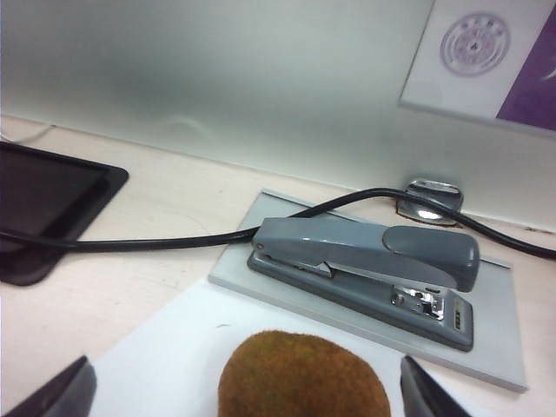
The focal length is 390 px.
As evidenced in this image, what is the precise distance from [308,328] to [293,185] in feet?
0.41

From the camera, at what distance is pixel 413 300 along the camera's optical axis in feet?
0.73

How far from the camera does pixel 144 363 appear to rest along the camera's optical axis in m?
0.20

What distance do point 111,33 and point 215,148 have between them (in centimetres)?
10.8

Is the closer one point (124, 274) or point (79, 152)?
point (124, 274)

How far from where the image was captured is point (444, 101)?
25.1 centimetres

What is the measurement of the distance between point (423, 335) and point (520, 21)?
0.18m

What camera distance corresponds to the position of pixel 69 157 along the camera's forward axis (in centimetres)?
30.6

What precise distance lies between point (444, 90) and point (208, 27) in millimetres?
156

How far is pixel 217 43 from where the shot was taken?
26.4cm

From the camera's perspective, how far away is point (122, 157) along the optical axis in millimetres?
321

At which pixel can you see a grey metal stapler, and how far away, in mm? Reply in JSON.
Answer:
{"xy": [365, 266], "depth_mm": 213}

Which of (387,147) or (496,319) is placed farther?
(387,147)

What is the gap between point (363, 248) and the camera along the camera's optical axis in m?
0.21

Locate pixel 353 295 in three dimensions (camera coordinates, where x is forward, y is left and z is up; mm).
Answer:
(225, -40, -50)

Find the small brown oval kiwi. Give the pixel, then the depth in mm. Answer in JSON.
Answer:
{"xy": [300, 378], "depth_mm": 145}

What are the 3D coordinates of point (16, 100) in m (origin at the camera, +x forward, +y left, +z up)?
(0.337, 0.226, 0.091)

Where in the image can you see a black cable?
(174, 243)

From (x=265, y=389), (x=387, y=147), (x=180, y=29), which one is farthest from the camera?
(x=387, y=147)

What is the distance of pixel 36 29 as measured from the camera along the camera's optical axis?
289 mm
